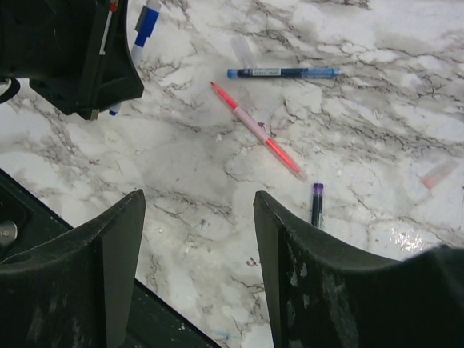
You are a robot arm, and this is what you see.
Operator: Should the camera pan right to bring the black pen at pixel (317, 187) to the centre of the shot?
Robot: yes
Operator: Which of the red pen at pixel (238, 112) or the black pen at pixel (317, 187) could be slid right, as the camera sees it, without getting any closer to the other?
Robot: the black pen
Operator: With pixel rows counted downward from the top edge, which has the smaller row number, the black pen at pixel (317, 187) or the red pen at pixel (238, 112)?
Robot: the red pen
